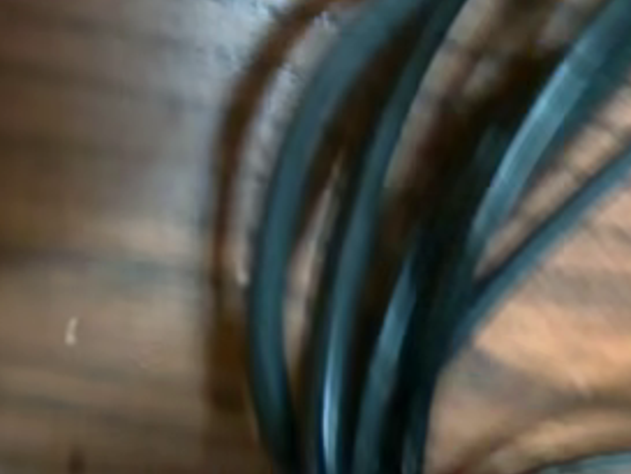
Report the depth value at the point at (548, 5). [m] No need to be exact.
Answer: Around 0.09 metres.
Can you measure the point at (384, 405) to the point at (548, 5)? [m] No need to be exact.
Answer: Around 0.05 metres.
What depth does the camera see the point at (45, 98) at? [m] No need to be exact.
Answer: Around 0.08 metres.
Compute the depth of the point at (551, 401) in camera coordinates. [m] No need to be exact.
Answer: Around 0.11 metres.
From the camera, how far is the point at (572, 200)? [m] No need to be exact.
Answer: Around 0.10 metres.
Give me the range from the camera to the point at (585, 204). [m] No need to be exact.
Answer: Around 0.10 metres.
what is distance between the point at (585, 204) and the point at (45, 98)
[m] No need to be exact.
Answer: Around 0.07 metres.
